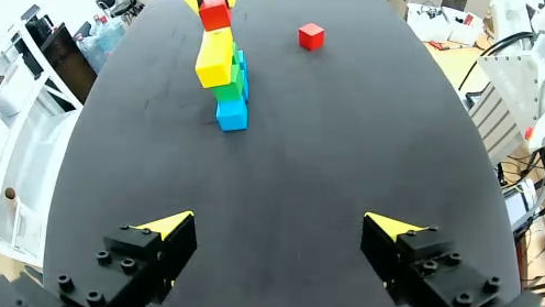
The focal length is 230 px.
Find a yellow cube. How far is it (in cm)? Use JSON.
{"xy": [214, 59], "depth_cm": 22.7}
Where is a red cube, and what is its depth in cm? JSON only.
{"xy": [214, 11], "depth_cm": 22.2}
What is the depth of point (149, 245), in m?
0.061
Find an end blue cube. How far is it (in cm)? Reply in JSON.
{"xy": [231, 112], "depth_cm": 26.1}
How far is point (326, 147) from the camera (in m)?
0.261
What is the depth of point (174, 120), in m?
0.301
